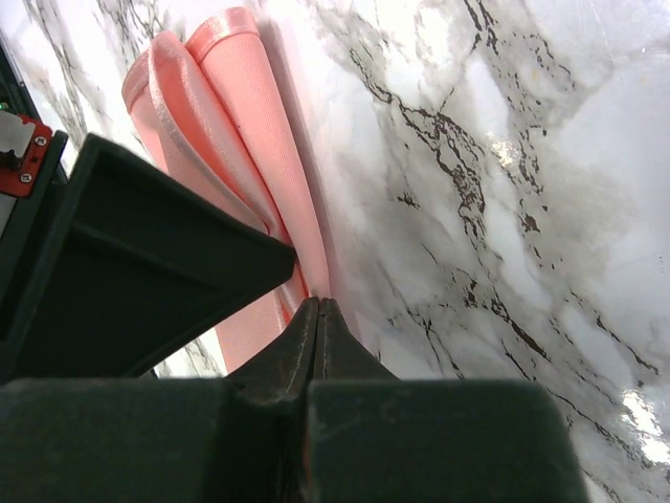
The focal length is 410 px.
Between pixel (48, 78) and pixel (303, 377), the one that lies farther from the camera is pixel (48, 78).
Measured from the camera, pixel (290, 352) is 95 millimeters away.
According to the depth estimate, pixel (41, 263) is 92 millimeters from the camera.
